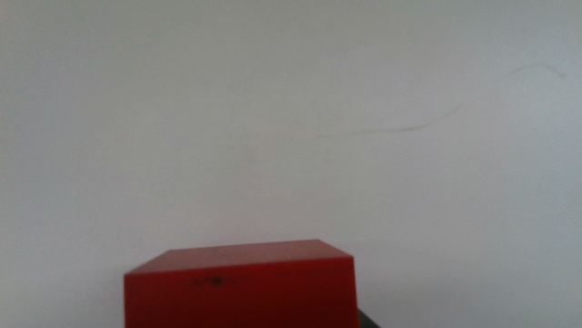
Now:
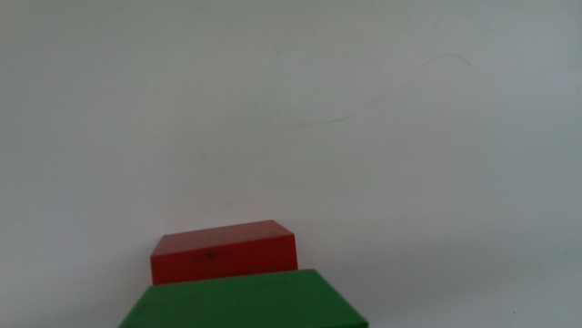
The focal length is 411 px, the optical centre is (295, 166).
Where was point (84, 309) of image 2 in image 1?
out of view
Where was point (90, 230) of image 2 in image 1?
[76, 255]
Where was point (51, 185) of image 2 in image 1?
[37, 196]
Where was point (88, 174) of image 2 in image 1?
[82, 186]
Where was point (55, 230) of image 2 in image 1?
[34, 252]
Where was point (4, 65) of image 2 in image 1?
[1, 51]
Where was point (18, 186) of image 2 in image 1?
out of view
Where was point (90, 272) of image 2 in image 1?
[70, 308]
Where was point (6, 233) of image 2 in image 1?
out of view
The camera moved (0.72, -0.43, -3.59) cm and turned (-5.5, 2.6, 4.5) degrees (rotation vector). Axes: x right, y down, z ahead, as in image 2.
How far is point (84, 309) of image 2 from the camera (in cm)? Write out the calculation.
Match in image 1: out of view, so can't triangulate
Depth by eye ≈ 19.8 cm
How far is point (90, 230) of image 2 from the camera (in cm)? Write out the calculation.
Match in image 1: (76, 255)
Lens distortion: small
With the camera's turn undone = (76, 255) rotated by (5.5, -2.6, -4.5) degrees = (62, 234)
Parallax in x = 62 - 90 = -28 px
Pixels from centre = 62 - 295 = -233 px
Depth = (focal length × move right - pixels from centre × move ahead) / parallax = (411 × 0.72 - (-233) × (-3.59)) / (-28) = (295.92 - 836.47) / (-28) = -540.55 / (-28) = 19.3 cm
